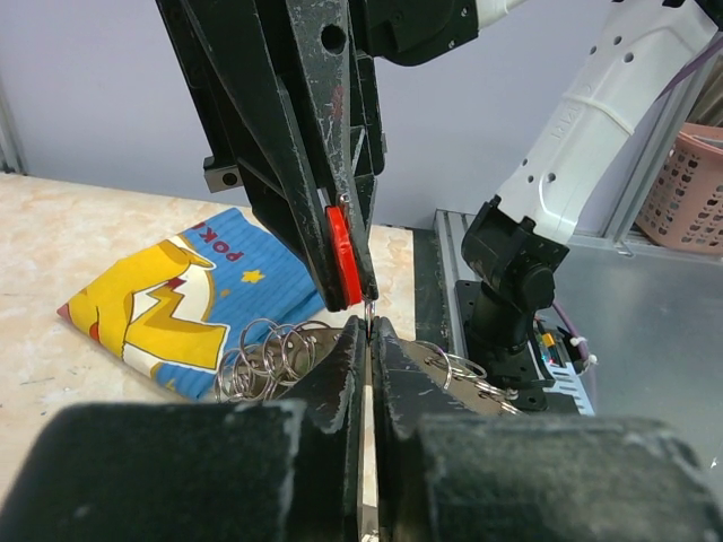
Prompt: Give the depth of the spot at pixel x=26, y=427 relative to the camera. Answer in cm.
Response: 33.9 cm

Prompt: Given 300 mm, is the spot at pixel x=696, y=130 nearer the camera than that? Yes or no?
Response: No

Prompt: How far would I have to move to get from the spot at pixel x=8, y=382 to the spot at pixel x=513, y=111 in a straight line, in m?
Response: 0.680 m

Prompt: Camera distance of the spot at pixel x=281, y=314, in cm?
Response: 44.5 cm

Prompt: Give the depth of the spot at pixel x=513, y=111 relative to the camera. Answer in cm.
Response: 65.3 cm

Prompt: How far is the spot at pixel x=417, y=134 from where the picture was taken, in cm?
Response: 68.1 cm

